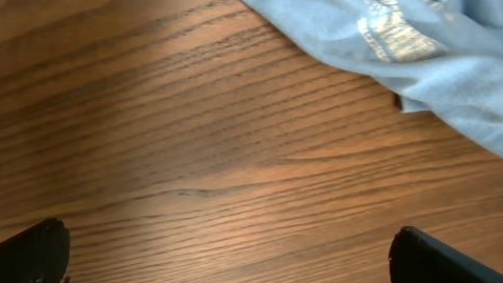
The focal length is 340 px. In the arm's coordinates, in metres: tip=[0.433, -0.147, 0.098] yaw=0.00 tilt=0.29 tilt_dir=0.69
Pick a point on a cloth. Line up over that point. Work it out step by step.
Cloth: pixel (423, 6)
Going straight down, the gripper lands at: (189, 127)
Error right in the picture: about 0.128 m
Error up in the picture: about 0.068 m
Picture right, in the arm's axes = (cos(yaw), sin(yaw)) = (cos(0.00), sin(0.00)) = (1.000, 0.000)
Picture up, in the arm's axes = (-sin(yaw), cos(yaw)) = (0.000, 1.000)
Move = error right * picture right + error up * picture up = 0.128 * (1.000, 0.000) + 0.068 * (0.000, 1.000) = (0.128, 0.068) m
Target = tip + move = (0.433, -0.147) + (0.128, 0.068) = (0.561, -0.079) m
Length of the move = sqrt(0.128^2 + 0.068^2) = 0.145 m
Lined up already (within 0.02 m)? 0.145 >= 0.02, so no
